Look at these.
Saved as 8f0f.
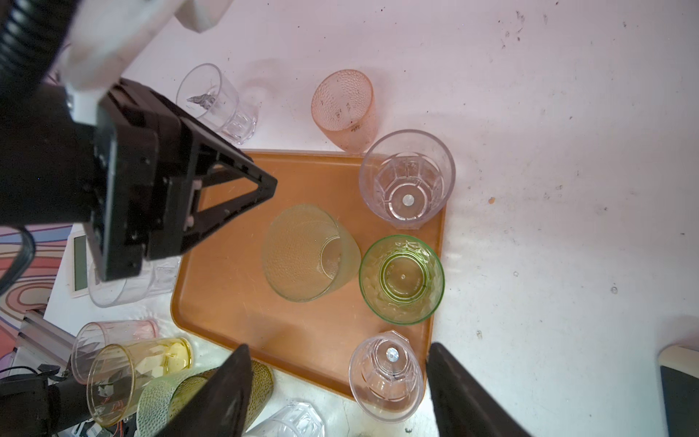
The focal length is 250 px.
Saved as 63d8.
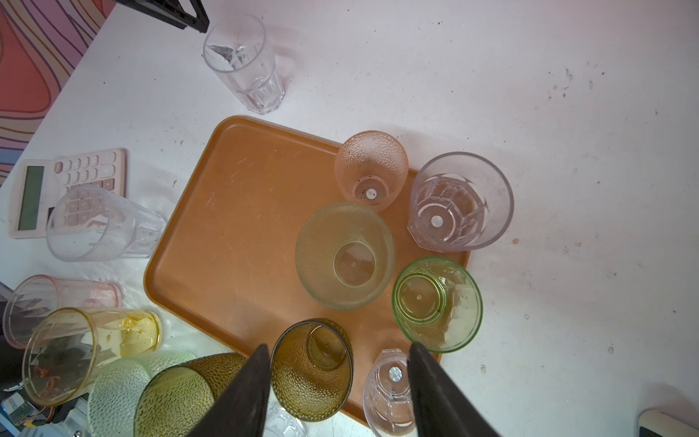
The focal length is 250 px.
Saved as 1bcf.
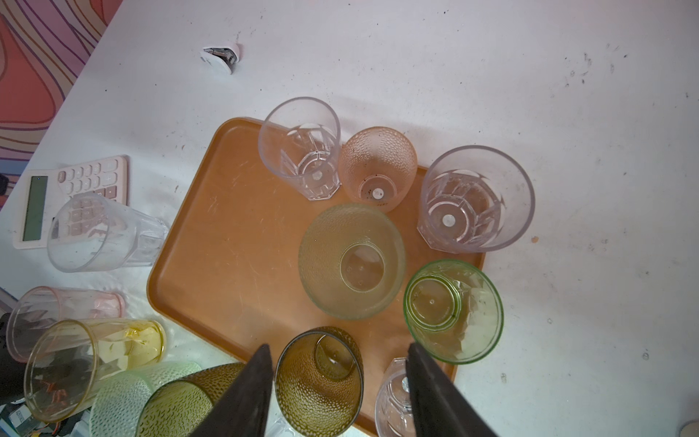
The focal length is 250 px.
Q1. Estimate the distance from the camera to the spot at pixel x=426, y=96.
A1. 324 mm

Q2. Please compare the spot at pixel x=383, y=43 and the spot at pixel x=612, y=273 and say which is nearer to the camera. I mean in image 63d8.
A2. the spot at pixel x=612, y=273

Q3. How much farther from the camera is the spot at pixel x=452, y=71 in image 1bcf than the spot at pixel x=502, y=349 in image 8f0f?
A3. 79 mm

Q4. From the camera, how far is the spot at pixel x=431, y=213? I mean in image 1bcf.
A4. 279 mm

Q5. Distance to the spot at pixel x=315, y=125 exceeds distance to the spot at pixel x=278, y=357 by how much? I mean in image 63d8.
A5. 131 mm

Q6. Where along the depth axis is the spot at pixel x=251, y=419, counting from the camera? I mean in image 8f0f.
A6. 271 mm

